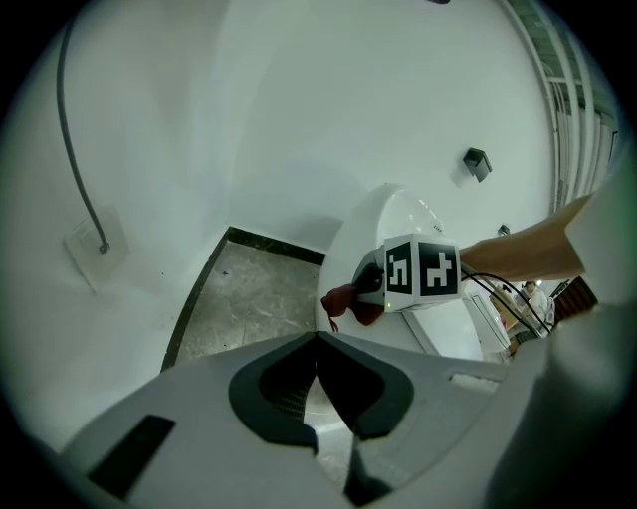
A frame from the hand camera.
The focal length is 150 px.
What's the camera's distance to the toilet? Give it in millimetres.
Its depth is about 395 mm.
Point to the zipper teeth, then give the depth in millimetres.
The camera can't see the zipper teeth from here.
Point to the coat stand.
There isn't a coat stand in this view.
